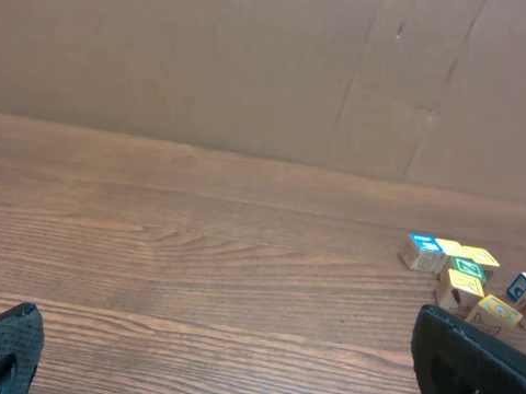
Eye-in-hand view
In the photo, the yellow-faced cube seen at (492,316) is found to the right of the gripper.
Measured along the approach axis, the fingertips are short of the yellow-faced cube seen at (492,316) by 6.7 in.
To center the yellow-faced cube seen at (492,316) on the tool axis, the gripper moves 9.7 in to the right and 6.5 in down.
